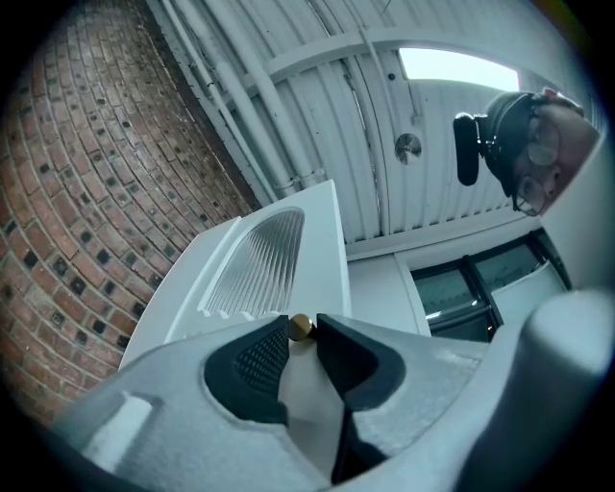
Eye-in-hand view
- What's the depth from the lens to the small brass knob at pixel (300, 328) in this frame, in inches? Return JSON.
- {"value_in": 4.1}
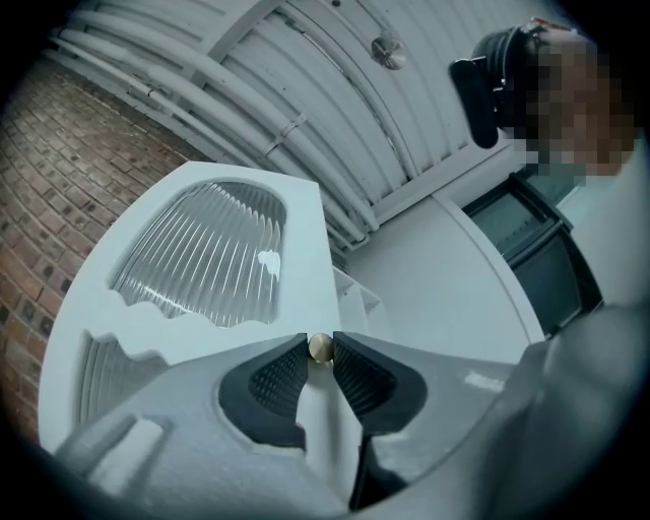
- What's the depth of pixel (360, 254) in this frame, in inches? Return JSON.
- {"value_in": 60.2}
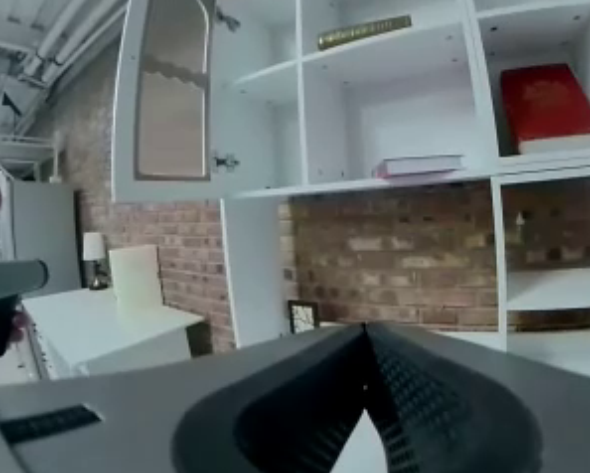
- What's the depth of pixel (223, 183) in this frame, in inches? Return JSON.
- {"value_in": 33.5}
